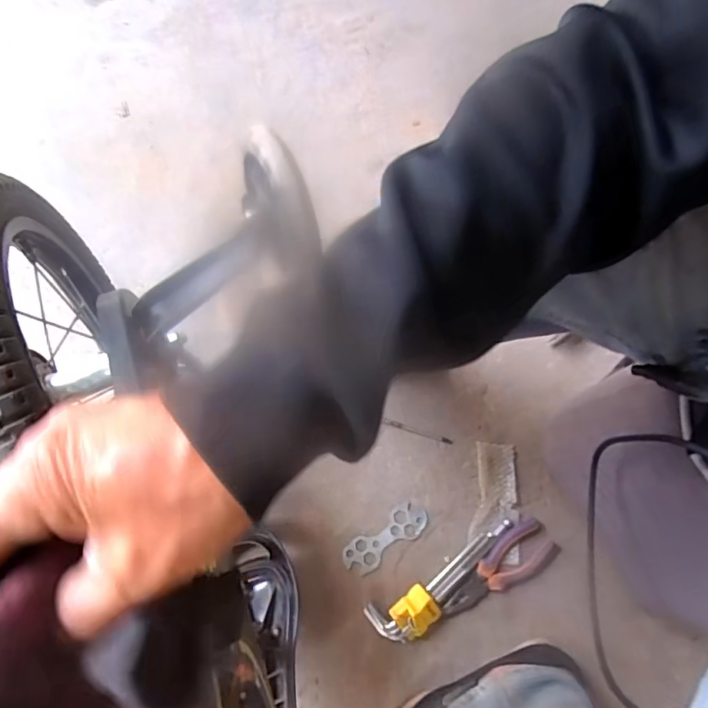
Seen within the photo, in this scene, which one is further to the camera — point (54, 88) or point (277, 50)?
point (277, 50)

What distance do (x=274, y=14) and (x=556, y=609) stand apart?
114.7 cm

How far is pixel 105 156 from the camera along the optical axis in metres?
0.830

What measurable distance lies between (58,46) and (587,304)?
1046 millimetres

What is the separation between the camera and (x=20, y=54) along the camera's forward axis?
89.0 cm

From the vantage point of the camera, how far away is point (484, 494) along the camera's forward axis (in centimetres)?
72.7

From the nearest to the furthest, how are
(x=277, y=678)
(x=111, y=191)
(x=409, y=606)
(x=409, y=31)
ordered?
(x=277, y=678) < (x=409, y=606) < (x=111, y=191) < (x=409, y=31)

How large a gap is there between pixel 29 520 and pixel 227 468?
0.210ft

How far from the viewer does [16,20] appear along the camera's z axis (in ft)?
2.982

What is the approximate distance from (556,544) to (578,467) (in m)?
0.111

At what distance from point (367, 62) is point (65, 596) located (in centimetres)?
103.9

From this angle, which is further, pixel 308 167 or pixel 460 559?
pixel 308 167

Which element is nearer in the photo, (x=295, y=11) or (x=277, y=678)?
(x=277, y=678)

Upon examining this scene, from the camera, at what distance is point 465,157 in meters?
0.209

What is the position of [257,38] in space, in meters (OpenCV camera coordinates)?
(-0.196, -0.643, 0.967)

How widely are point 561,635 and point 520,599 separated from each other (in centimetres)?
5.9

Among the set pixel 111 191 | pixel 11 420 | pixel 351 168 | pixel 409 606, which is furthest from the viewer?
pixel 351 168

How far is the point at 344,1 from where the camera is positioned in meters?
1.007

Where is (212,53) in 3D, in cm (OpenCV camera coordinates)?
(-28.2, -60.0, 94.6)

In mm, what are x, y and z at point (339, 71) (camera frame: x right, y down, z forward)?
(-29, -560, 951)

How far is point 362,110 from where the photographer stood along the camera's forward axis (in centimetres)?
92.0

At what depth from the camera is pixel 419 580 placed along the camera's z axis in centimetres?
69.9

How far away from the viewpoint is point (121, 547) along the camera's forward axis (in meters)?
0.161
